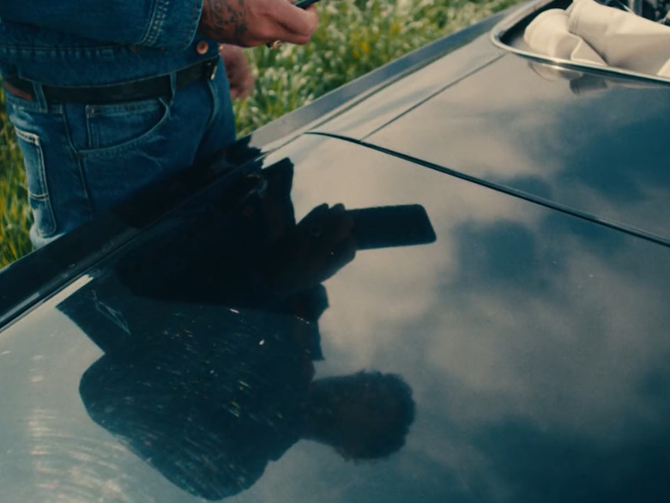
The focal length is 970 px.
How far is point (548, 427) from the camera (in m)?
1.005
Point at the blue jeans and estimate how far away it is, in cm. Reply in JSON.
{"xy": [112, 149], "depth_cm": 157.2}
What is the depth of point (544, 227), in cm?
127.0
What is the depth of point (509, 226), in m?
1.279
